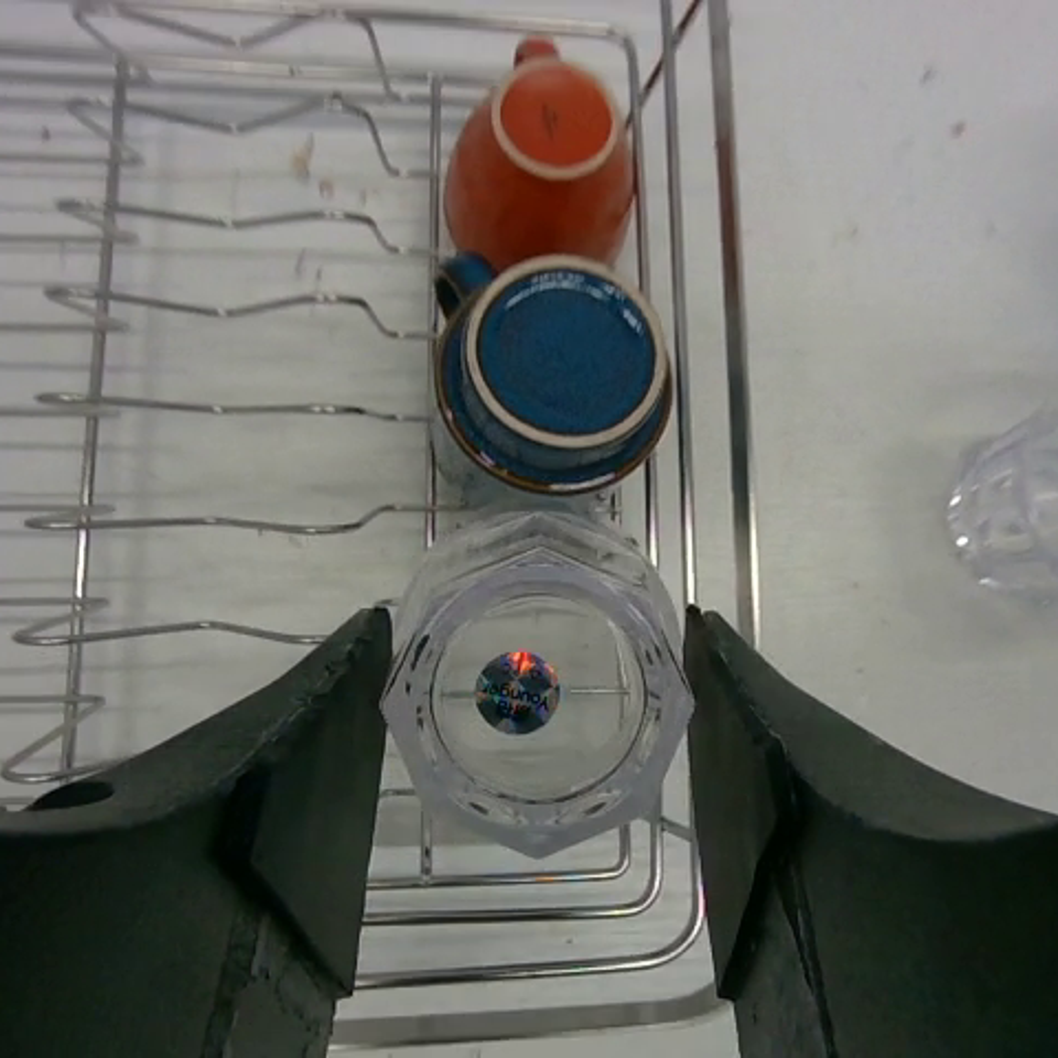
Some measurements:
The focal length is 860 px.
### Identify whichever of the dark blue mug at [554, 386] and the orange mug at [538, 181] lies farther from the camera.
orange mug

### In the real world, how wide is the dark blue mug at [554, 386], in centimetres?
6.1

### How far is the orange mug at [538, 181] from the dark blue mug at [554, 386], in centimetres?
7.6

